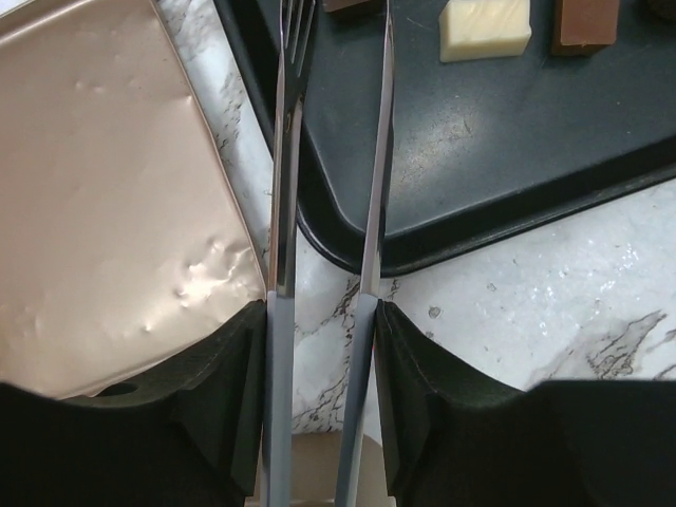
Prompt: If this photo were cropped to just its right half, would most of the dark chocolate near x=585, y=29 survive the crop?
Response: yes

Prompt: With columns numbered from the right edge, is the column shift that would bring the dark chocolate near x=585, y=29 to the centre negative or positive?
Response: positive

